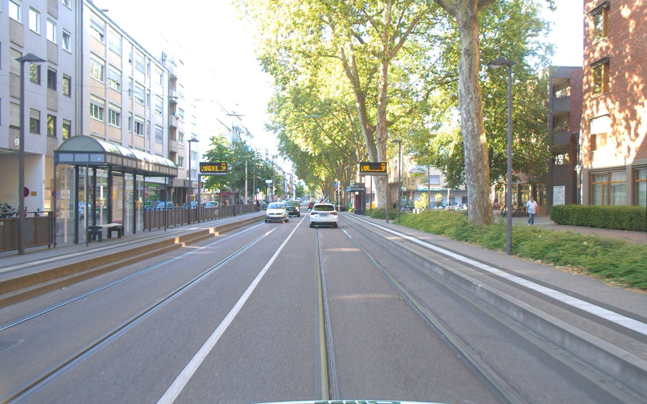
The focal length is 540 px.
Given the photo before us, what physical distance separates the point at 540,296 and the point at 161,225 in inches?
826

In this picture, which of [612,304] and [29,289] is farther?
[29,289]

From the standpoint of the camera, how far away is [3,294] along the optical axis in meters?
8.06

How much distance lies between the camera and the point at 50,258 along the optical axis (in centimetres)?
1177

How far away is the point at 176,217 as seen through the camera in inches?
1099

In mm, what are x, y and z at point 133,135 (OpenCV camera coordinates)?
(-17130, -5266, 47783)

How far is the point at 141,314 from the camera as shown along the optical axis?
24.8ft

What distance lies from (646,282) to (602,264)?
1.43 m

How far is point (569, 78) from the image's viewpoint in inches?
2032

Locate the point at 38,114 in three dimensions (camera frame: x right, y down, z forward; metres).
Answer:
(-16.98, -4.66, 31.80)

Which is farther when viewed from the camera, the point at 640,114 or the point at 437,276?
the point at 640,114

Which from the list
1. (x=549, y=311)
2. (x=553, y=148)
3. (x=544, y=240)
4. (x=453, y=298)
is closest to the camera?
(x=549, y=311)

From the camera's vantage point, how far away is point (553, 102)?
51.4 metres

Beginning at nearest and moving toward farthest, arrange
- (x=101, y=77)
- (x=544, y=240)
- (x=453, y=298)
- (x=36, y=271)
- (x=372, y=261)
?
(x=453, y=298) < (x=36, y=271) < (x=544, y=240) < (x=372, y=261) < (x=101, y=77)

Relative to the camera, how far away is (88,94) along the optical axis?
3829cm

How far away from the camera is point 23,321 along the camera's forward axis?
23.2 feet

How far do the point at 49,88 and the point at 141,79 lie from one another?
1614 cm

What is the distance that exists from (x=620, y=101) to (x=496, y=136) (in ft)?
58.9

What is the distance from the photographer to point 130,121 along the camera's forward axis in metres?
47.6

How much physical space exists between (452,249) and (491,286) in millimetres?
6184

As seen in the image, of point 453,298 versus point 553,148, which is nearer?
point 453,298

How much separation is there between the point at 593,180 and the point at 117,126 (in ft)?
119

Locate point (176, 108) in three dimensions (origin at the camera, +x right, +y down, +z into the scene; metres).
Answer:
(-17.48, -9.88, 62.59)
